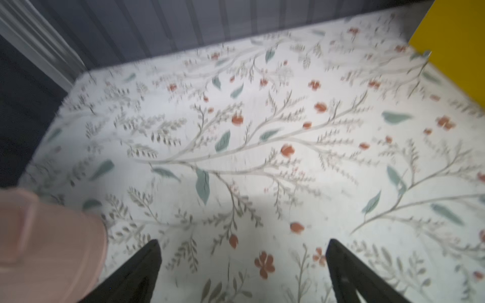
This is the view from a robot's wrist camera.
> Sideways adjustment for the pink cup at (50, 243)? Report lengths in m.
0.130 m to the left
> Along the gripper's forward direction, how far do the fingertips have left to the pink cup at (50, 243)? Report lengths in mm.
14 mm
